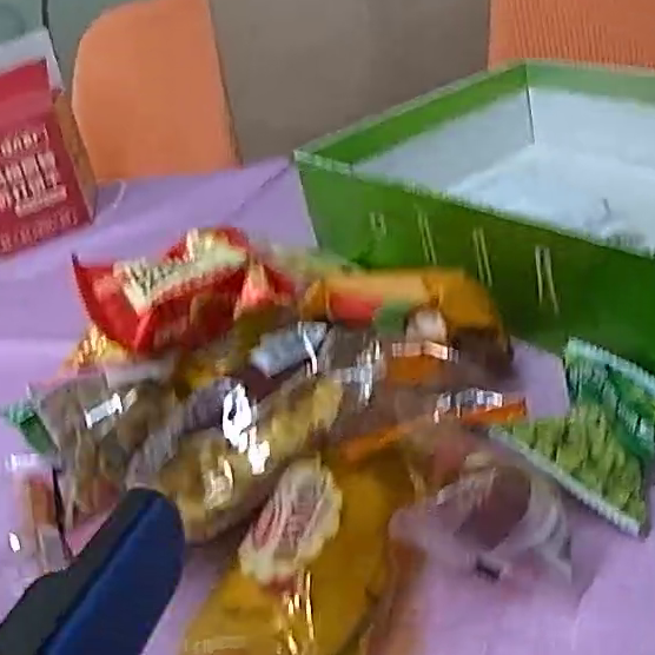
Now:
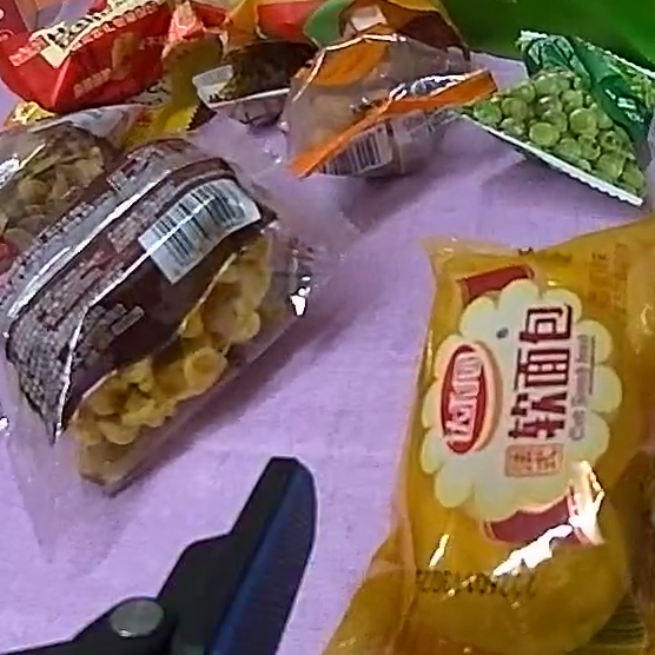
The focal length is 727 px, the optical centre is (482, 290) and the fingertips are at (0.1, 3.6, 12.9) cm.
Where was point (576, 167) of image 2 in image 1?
[590, 492]
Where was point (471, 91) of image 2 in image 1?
[510, 411]
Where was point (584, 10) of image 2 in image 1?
[617, 325]
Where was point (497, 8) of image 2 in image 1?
[540, 315]
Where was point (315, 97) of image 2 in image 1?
[377, 395]
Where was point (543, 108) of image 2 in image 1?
[571, 438]
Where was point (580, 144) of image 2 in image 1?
[596, 471]
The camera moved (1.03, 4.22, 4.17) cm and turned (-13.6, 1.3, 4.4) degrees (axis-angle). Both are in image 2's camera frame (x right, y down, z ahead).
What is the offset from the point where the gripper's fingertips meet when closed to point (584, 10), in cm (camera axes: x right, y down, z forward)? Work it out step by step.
In image 1: (617, 325)
Lens distortion: too large to triangulate
Estimated depth ~ 24.1 cm
Right of the camera ~ 3.6 cm
Down from the camera ~ -9.9 cm
From the fingertips = (right, down, depth) - fingertips = (3.6, -9.9, 24.1) - (0.1, 3.6, 12.9) = (3.5, -13.5, 11.2) cm
Is that point where the fingertips would close? no
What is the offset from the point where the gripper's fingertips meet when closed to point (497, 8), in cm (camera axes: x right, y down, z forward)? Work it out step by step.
In image 1: (540, 315)
Lens distortion: too large to triangulate
Estimated depth ~ 26.8 cm
Right of the camera ~ 0.6 cm
Down from the camera ~ -10.9 cm
From the fingertips = (right, down, depth) - fingertips = (0.6, -10.9, 26.8) - (0.1, 3.6, 12.9) = (0.5, -14.5, 13.9) cm
Is that point where the fingertips would close? no
